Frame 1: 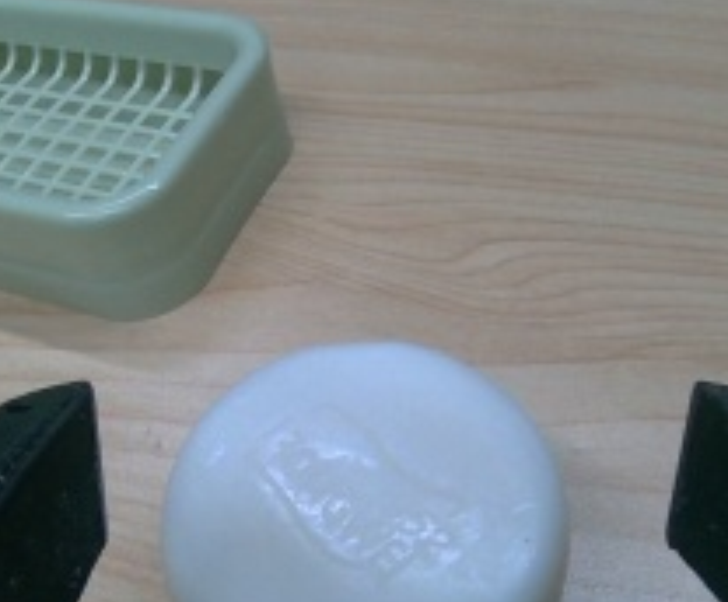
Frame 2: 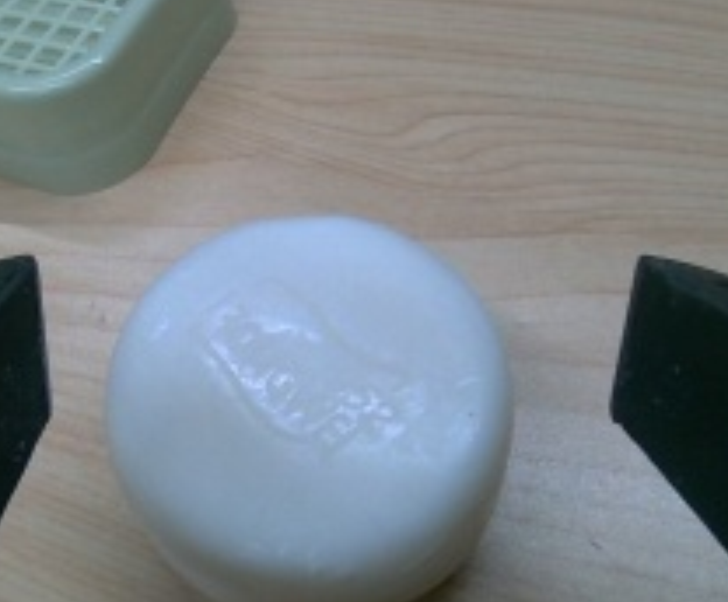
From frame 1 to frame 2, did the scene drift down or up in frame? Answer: up
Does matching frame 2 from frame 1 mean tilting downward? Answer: yes
